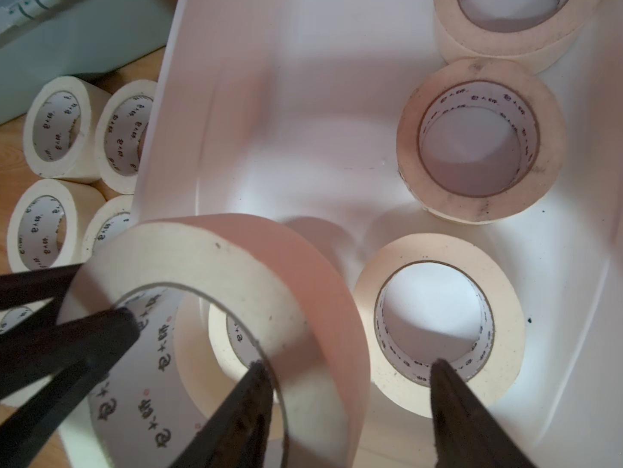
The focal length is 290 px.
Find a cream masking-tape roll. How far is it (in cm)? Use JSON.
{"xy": [67, 108], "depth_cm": 37.9}
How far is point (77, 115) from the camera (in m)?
0.394
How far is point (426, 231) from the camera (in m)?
0.245
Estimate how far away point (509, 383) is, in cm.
18.5
